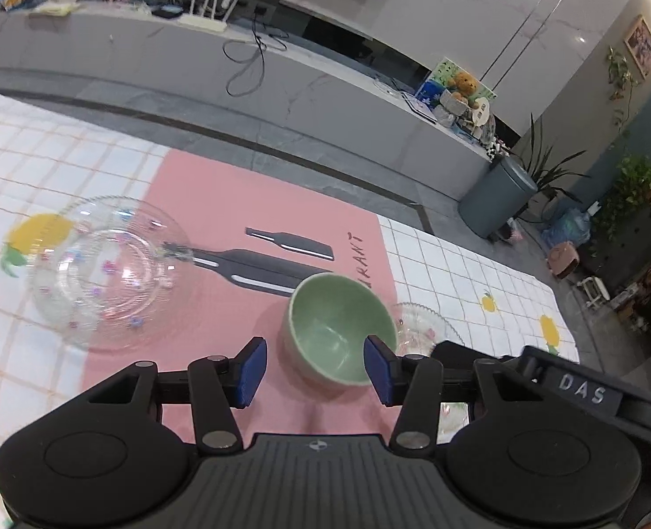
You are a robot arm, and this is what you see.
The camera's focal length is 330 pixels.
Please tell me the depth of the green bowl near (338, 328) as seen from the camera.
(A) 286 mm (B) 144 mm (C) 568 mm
A
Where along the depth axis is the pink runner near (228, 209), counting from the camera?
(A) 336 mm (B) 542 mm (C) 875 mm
A
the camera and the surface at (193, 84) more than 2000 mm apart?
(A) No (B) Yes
A
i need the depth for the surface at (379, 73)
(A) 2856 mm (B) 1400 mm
B
